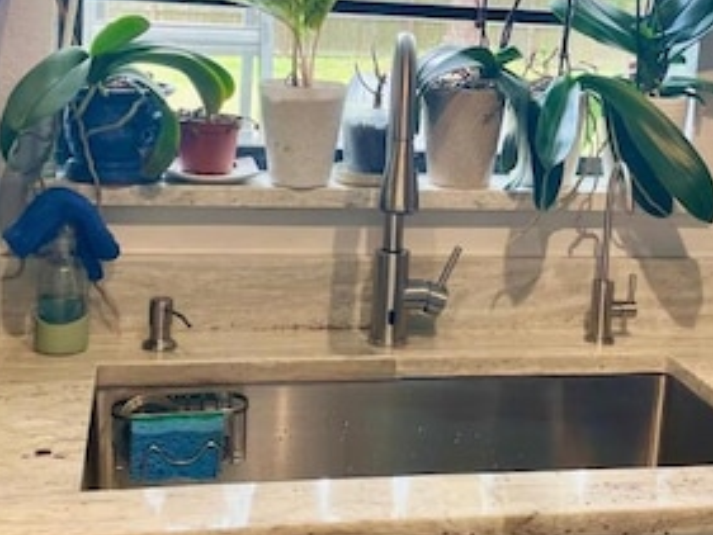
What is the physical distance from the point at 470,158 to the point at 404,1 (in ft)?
1.00

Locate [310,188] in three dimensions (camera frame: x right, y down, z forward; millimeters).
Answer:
(-67, -117, 1730)

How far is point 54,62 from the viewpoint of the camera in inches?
60.5

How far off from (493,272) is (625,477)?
0.57m

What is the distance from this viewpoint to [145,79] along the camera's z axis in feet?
5.42

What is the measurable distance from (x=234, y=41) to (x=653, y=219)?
0.72 meters

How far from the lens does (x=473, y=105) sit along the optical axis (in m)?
1.74

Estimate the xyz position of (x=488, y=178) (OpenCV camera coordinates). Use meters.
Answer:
(0.20, -0.14, 1.80)

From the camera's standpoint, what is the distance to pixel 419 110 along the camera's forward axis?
178 centimetres

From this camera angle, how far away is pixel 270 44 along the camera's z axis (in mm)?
1852

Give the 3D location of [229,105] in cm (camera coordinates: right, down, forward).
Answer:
(-20, -26, 188)

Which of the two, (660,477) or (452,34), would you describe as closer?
(660,477)

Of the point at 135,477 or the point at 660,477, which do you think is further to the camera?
the point at 135,477

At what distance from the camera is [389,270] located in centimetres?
167

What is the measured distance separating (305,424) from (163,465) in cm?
21

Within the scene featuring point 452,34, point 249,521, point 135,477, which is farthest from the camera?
point 452,34

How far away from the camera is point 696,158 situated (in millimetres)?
1624

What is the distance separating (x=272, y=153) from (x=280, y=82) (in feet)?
0.35

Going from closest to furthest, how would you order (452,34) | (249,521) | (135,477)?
1. (249,521)
2. (135,477)
3. (452,34)

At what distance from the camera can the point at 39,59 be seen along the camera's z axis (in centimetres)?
167

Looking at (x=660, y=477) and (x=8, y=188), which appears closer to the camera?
(x=660, y=477)

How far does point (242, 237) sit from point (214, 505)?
25.0 inches

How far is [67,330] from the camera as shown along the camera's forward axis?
1.64 meters
